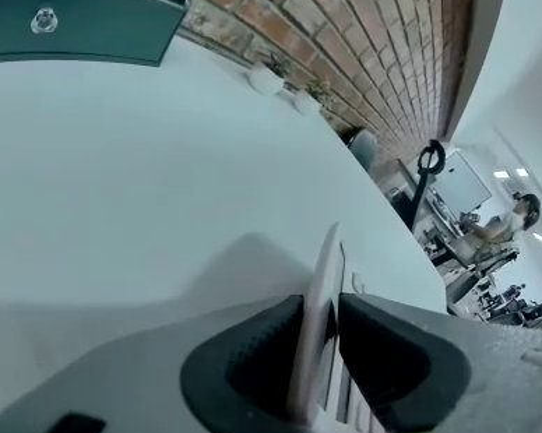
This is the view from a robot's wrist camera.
Of point (497, 161) and point (247, 59), the camera is farther from point (497, 161).
The distance between the lens and point (341, 155) is 44.8 cm.
The camera sees point (412, 125) at a depth of 121.4 cm.
The camera sees point (451, 87) at a depth of 90.9 cm.
Along the camera's viewing axis, point (447, 199) is 315.7 cm out.
Relative to the camera, point (287, 31) sits at a depth of 33.7 cm.
